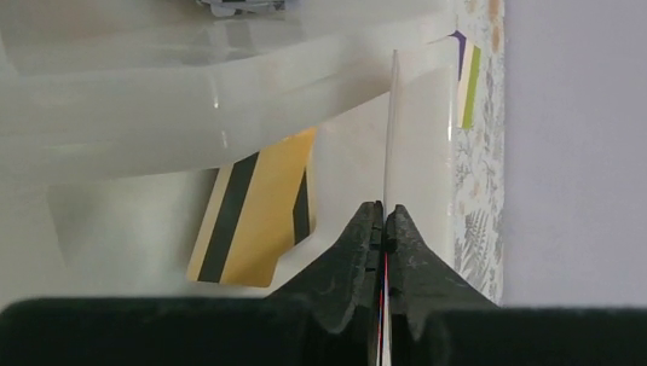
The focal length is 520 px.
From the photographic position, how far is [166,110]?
0.106 meters

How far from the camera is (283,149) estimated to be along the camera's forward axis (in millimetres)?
237

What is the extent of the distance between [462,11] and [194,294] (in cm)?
33.3

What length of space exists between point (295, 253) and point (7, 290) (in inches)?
5.17

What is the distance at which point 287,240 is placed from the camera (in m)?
0.253

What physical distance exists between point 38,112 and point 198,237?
11.2 centimetres

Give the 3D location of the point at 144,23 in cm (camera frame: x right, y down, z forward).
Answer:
(-5.9, -5.3, 17.7)

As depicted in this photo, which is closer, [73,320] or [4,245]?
[73,320]

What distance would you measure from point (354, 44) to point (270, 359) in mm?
127

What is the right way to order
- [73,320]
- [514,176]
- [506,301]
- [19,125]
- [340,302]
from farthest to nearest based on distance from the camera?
[506,301]
[514,176]
[19,125]
[340,302]
[73,320]

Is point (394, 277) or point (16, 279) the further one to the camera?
point (16, 279)

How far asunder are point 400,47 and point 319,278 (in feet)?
0.351

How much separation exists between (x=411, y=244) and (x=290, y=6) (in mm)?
151

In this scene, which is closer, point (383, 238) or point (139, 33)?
point (383, 238)

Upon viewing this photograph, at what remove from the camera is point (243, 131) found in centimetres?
11.6

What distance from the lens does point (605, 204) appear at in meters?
0.581

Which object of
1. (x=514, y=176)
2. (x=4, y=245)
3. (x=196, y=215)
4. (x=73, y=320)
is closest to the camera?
(x=73, y=320)

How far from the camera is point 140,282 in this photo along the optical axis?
0.197 m

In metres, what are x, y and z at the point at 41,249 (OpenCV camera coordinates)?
(-0.079, 0.018, 0.159)

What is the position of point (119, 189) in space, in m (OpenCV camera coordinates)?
(-0.067, 0.002, 0.183)

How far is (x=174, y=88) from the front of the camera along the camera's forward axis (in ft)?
0.343

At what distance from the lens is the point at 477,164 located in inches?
20.90

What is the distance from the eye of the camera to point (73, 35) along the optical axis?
160mm
